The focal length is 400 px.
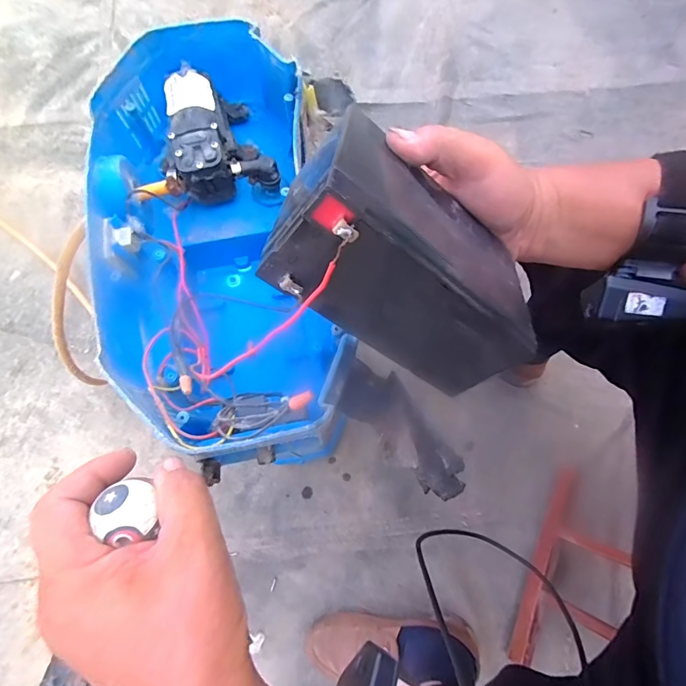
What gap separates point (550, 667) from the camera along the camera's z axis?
1.911ft

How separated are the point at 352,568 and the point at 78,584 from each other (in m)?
0.572

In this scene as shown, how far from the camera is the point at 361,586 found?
0.647 meters

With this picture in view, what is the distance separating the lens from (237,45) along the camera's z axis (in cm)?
37.5

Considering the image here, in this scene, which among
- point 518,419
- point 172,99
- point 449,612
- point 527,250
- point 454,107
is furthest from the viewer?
point 454,107

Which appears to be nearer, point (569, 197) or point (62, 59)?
point (569, 197)

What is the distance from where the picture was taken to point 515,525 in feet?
2.239

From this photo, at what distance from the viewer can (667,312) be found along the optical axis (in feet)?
0.892

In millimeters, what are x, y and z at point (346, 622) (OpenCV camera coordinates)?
(5, 416, 597)

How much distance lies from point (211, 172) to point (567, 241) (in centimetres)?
28.7

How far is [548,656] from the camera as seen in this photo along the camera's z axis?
0.591m

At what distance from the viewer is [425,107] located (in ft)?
2.959

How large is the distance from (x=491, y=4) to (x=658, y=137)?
499 mm

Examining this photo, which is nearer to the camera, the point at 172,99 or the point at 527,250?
the point at 527,250

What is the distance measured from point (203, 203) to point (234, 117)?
103mm

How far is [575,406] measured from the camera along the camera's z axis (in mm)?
739

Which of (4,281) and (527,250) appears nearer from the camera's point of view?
(527,250)

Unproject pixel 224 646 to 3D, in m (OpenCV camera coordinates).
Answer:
(-0.051, 0.130, 0.171)

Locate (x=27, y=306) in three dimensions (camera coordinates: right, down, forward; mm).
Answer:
(-592, -68, 754)

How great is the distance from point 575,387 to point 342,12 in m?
1.009

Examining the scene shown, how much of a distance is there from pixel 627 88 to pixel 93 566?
49.86 inches

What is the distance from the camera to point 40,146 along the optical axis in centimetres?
85.6

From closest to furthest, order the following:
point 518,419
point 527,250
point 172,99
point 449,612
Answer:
point 527,250 < point 172,99 < point 449,612 < point 518,419
